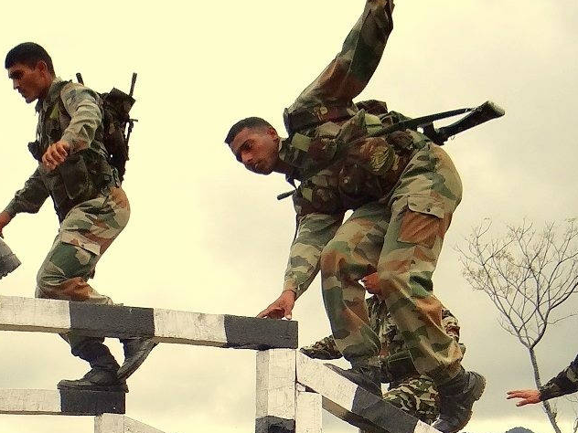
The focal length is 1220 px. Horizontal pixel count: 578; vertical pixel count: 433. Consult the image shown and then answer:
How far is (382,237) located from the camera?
22.6 feet

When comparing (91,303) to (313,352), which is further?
(313,352)

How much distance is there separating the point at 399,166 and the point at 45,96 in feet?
9.10

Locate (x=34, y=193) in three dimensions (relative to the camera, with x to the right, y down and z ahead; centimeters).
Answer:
(-172, -16, 847)

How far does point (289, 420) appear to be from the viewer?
5367 millimetres

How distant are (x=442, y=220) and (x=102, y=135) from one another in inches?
108

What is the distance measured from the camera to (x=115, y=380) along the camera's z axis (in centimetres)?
787

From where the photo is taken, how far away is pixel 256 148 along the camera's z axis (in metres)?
7.23

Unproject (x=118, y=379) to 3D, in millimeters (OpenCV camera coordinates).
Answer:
(-1076, 1038, 7870)

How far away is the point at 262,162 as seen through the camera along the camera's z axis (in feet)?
23.8

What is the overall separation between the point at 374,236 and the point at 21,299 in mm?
2345

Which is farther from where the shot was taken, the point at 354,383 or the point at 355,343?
the point at 355,343

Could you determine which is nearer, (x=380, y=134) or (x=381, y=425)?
(x=381, y=425)

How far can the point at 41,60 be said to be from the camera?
8435mm

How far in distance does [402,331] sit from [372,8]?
5.77 ft

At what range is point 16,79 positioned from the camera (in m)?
8.44

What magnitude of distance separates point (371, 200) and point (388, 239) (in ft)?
1.60

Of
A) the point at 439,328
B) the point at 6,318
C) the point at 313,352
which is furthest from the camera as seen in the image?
the point at 313,352

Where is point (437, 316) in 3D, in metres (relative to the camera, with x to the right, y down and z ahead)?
(0.80, 0.54, 6.50)

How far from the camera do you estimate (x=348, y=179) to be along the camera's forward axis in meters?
6.93

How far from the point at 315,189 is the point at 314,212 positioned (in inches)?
7.0

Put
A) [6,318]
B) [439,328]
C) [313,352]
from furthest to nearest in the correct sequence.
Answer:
1. [313,352]
2. [439,328]
3. [6,318]

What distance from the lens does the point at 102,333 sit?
207 inches
